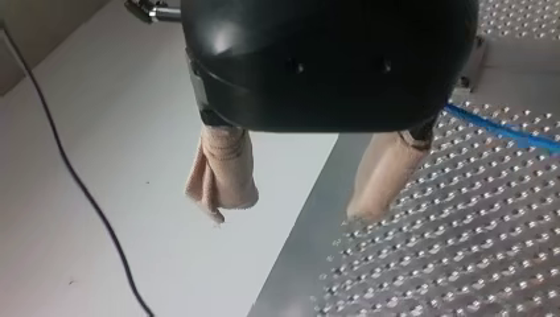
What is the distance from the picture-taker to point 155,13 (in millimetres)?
855

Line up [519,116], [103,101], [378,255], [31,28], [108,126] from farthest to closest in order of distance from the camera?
[31,28]
[103,101]
[108,126]
[519,116]
[378,255]

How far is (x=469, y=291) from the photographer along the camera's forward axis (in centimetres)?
33.2

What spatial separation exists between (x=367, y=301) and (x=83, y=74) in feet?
6.813

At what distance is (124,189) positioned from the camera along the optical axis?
56.43 inches

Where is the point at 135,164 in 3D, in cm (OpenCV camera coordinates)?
(-55.9, -2.5, 150.7)

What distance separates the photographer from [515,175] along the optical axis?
1.276 ft

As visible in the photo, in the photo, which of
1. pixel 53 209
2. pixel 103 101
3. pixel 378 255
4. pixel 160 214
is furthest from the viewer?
pixel 103 101

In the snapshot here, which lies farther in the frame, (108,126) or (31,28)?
(31,28)

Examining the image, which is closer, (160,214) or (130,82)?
(160,214)

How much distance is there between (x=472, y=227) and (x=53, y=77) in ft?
7.384

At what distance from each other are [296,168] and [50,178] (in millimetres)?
992

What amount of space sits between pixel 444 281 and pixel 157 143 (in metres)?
1.383

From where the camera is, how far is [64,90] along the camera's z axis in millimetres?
1969

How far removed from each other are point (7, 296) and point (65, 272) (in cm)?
20.9

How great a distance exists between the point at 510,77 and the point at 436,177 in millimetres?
170

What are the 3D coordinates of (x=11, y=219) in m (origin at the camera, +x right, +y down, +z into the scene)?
(-1.009, 0.180, 1.483)

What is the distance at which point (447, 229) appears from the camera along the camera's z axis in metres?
0.369

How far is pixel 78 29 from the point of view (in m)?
2.359

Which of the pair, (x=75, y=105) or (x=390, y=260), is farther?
(x=75, y=105)

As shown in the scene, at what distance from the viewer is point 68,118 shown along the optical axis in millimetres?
1805

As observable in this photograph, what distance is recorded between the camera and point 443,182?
401 millimetres

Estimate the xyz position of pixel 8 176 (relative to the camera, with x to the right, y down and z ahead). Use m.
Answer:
(-1.129, 0.022, 1.645)
